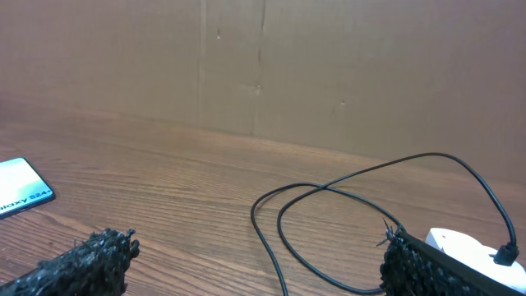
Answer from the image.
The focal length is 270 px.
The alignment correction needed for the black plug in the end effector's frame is 0.246 meters to the right and 0.138 meters down.
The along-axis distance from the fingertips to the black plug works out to 0.127 meters.
